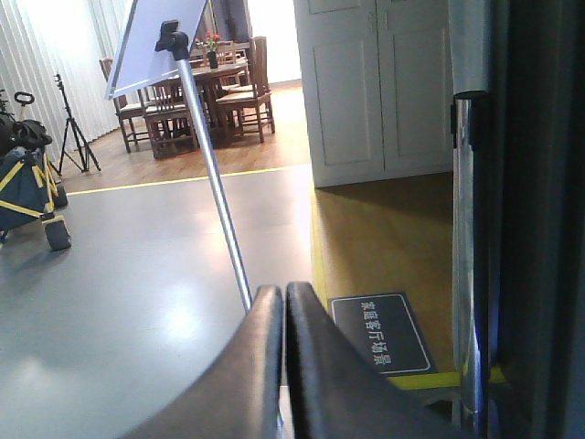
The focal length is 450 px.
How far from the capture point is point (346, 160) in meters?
3.048

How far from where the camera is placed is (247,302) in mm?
1108

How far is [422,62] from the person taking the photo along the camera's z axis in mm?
2748

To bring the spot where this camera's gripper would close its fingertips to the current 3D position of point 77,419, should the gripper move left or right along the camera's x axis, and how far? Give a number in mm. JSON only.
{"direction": "left", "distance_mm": 674}

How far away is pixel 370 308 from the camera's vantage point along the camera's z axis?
5.833ft

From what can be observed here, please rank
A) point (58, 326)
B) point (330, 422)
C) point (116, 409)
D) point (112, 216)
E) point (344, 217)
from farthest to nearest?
point (112, 216), point (344, 217), point (58, 326), point (116, 409), point (330, 422)

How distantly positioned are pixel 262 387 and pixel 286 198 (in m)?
3.028

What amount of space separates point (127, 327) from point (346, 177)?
1729mm

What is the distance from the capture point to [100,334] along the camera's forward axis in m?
1.945

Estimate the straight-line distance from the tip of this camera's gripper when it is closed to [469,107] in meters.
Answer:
0.861

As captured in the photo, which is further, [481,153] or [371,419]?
[481,153]

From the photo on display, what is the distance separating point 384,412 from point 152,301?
86.25 inches

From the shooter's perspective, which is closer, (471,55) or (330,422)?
(330,422)

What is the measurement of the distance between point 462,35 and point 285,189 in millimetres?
2268

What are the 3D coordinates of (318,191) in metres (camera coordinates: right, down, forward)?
(0.249, -0.062, 3.096)

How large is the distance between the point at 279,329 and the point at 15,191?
10.339ft

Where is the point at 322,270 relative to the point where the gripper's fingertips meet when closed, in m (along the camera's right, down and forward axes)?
(0.186, 0.295, 1.994)

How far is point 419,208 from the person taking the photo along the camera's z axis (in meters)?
2.550

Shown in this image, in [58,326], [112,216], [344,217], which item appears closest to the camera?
[58,326]

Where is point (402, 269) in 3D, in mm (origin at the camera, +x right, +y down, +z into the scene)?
(529, 302, 1997)

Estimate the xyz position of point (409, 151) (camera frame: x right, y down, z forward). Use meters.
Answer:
(0.835, -0.325, 2.992)

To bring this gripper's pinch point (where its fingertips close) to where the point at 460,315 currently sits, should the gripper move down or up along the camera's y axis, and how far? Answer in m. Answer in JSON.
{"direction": "down", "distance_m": 0.231}

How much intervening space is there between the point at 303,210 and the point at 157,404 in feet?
5.090

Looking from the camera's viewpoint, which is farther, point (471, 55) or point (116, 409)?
point (116, 409)

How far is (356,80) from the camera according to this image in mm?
2825

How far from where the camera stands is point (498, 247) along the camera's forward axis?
42.56 inches

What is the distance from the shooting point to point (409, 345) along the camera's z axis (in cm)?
155.0
